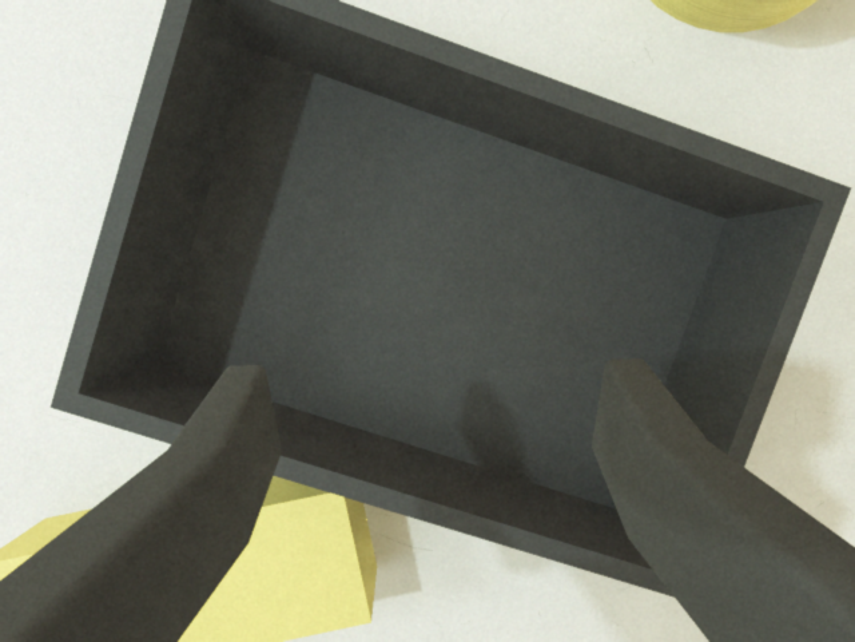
How far do the fingertips need to slide left or right to match up with pixel (823,16)? Answer in millimetres. Just the number. Use signs: + is right.
Answer:
165
what correction lines the end effector up with pixel (132,268)? horizontal and vertical
Answer in millimetres. Just the number. Count right and up as positive.
Answer:
(-100, 1)
Looking through the wrist camera, do I go up or down to face pixel (436,618) head-on?
Answer:
down
Gripper aimed at the bin at pixel (432,268), within 30 mm?
Answer:
Yes
Exercise: find the lateral displacement from the fingertips to pixel (436,618). Answer in millimetres. Just the number. Count right as positive.
Answer:
2
How far in front of the tool tip does the bin at pixel (432,268) sit along the tool axis, ignoring sideways offset? Answer in millimetres. Just the number.
Answer:
118
